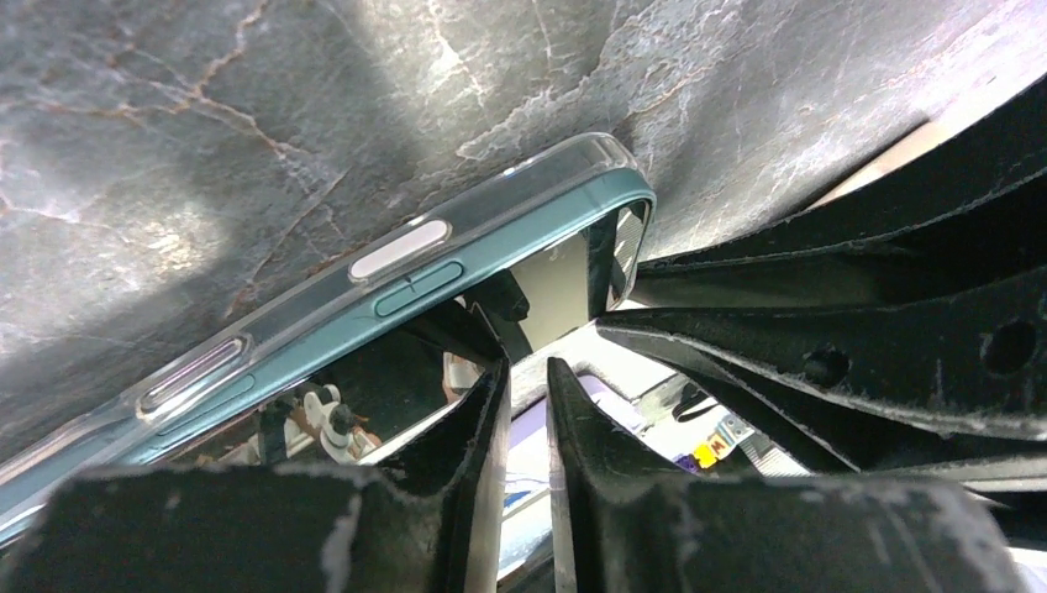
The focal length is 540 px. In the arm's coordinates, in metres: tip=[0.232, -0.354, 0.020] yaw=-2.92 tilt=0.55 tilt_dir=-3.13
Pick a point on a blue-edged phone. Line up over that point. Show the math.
Blue-edged phone: pixel (293, 377)
Where the gripper would land: (516, 351)
Gap right in the picture ≈ -0.048 m
Gap up in the picture ≈ 0.050 m, ignoring height (the point only appears below the landing spot because of the viewpoint)
Picture right, in the arm's axes = (cos(yaw), sin(yaw)) = (cos(-2.92), sin(-2.92)) = (-0.976, -0.220)
Picture up, in the arm's axes = (-sin(yaw), cos(yaw)) = (0.220, -0.976)
Move = gap right × picture right + gap up × picture up = -0.048 × (-0.976, -0.220) + 0.050 × (0.220, -0.976) = (0.058, -0.038) m
Target = tip + move = (0.232, -0.354) + (0.058, -0.038) = (0.290, -0.392) m
Length of the move = √(0.058² + (-0.038)²) = 0.069 m
Lined up already (within 0.02 m)? 0.069 ≥ 0.02, so no
